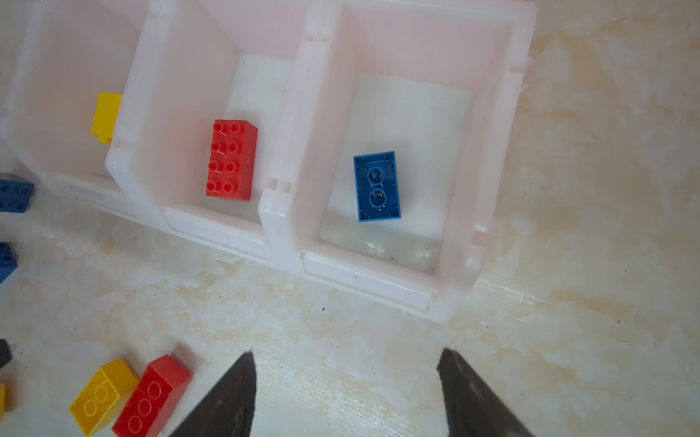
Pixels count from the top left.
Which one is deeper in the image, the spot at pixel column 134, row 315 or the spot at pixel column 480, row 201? The spot at pixel column 134, row 315
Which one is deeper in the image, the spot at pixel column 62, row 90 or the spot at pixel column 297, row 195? The spot at pixel column 62, row 90
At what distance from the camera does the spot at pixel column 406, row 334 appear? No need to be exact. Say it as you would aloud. Twenty-three centimetres
